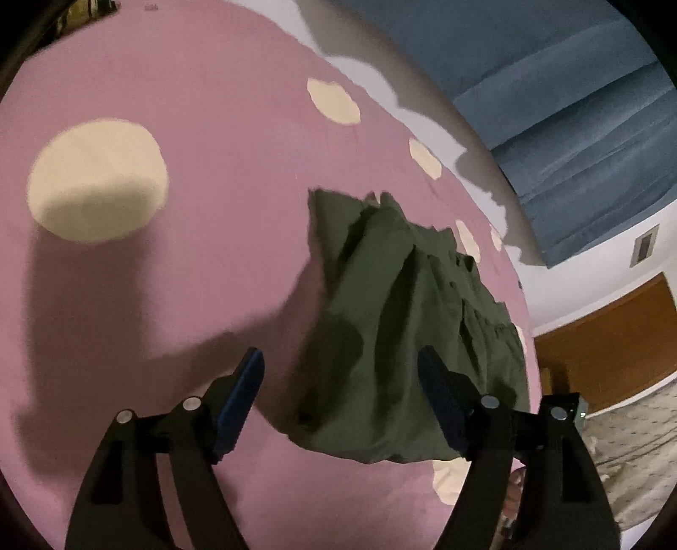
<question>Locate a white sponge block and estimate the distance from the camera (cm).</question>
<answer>no white sponge block in view</answer>
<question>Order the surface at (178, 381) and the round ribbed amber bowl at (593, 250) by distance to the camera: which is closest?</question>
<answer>not in frame</answer>
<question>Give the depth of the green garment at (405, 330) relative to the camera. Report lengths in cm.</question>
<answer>17.3</answer>
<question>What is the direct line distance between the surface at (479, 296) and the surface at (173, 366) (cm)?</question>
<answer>43.5</answer>
